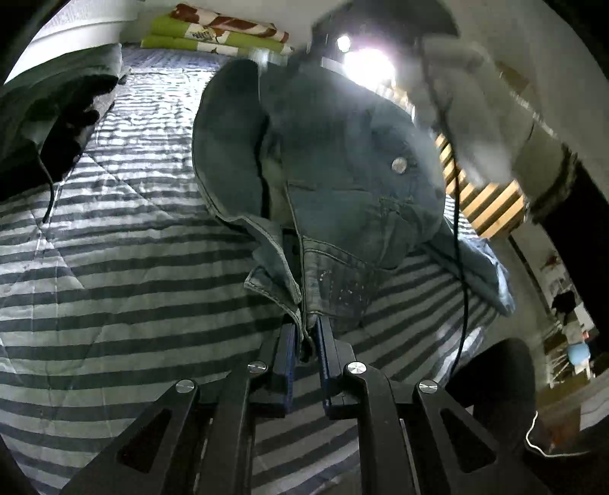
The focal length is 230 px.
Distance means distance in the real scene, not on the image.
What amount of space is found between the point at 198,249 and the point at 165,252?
0.099ft

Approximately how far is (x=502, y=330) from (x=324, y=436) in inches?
17.88

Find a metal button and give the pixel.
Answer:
(399, 166)

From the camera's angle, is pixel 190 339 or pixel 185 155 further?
pixel 185 155

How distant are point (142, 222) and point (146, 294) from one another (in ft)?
0.24

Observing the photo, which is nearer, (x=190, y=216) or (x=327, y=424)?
(x=327, y=424)

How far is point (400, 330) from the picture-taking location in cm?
24.0

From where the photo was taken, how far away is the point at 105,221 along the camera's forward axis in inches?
6.36

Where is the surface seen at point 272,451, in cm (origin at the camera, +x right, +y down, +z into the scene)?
(-2.2, 13.2, 12.2)

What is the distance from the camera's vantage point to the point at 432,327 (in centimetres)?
26.6

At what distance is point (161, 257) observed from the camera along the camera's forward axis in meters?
0.17

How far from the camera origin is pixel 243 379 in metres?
0.07

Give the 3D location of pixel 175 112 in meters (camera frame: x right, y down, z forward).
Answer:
(-0.231, -0.262, 0.315)

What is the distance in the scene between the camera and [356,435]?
0.15m

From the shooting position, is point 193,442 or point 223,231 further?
point 223,231

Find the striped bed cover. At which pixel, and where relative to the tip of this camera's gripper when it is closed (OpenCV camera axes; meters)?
(114, 274), offset (-0.152, -0.022, 0.013)

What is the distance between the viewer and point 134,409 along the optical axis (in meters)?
0.10

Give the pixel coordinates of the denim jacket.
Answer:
[343, 160]

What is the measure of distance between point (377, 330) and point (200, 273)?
17.7cm

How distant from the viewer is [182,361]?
13.7 cm
